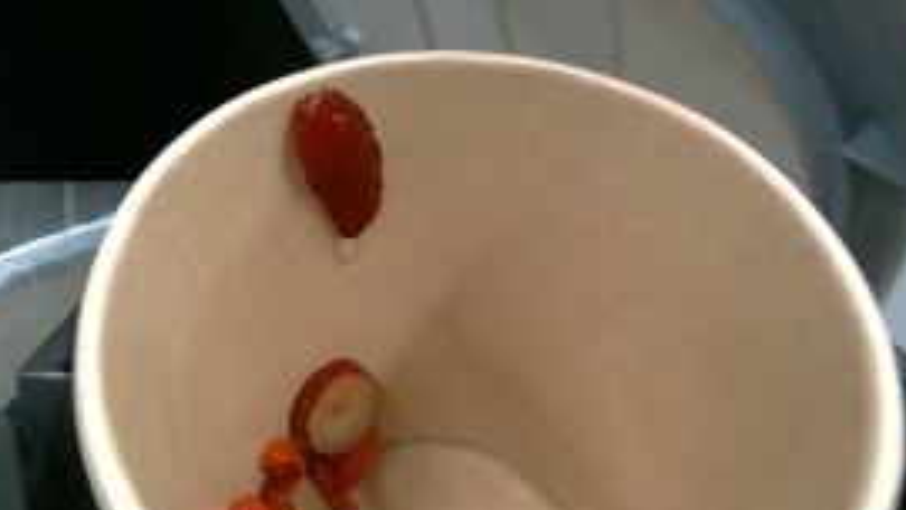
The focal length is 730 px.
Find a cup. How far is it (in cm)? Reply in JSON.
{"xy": [595, 300], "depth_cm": 11.7}
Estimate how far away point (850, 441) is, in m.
0.069
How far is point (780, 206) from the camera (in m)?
0.082
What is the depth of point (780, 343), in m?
0.082
